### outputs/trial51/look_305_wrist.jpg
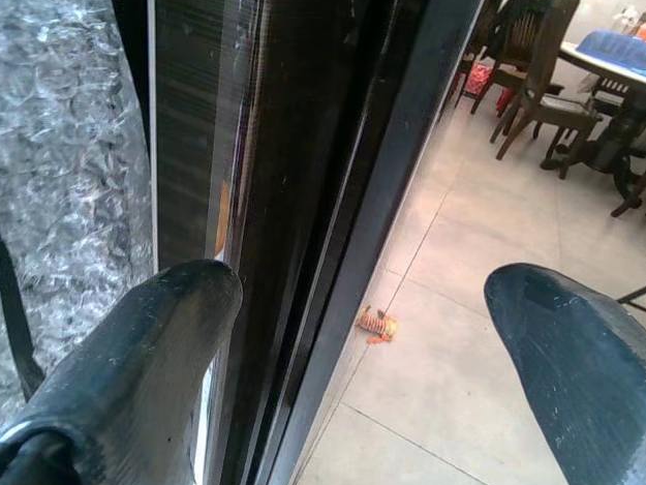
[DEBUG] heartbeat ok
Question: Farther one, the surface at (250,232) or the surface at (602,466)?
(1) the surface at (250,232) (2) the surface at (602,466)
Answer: 1

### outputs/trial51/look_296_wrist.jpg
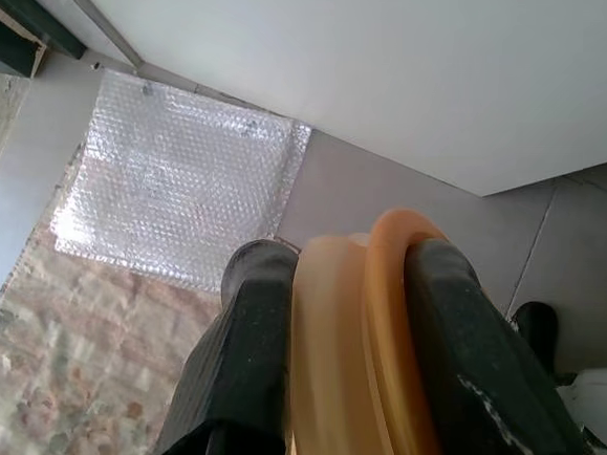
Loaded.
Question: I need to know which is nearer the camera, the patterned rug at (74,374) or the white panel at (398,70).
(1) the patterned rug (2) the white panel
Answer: 2

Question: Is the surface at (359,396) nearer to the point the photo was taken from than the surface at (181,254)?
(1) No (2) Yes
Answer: 2

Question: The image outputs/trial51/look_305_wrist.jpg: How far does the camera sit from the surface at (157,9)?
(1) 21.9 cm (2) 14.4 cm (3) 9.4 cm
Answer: 3

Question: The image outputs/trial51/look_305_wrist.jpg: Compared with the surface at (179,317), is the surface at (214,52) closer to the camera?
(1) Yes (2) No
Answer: 2

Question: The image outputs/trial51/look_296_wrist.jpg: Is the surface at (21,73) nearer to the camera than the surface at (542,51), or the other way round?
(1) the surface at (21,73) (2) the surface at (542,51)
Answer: 2

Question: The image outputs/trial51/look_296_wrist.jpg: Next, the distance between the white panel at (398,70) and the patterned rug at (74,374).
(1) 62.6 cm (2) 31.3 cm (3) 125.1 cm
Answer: 1

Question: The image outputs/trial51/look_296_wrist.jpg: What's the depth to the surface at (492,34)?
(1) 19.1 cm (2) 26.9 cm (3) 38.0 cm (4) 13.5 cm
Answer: 2

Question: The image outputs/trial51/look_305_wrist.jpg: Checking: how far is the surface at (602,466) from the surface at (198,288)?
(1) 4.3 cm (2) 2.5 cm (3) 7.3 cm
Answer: 3

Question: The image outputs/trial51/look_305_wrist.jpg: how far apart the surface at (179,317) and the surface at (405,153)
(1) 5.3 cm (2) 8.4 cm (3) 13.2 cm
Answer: 2

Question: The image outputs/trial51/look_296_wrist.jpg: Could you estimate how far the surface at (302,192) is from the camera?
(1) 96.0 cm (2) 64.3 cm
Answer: 2

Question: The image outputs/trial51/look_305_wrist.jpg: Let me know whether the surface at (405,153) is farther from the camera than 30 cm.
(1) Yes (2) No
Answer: 2

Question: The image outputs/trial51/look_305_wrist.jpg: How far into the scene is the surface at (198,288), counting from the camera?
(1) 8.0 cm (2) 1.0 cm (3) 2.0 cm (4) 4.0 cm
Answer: 1

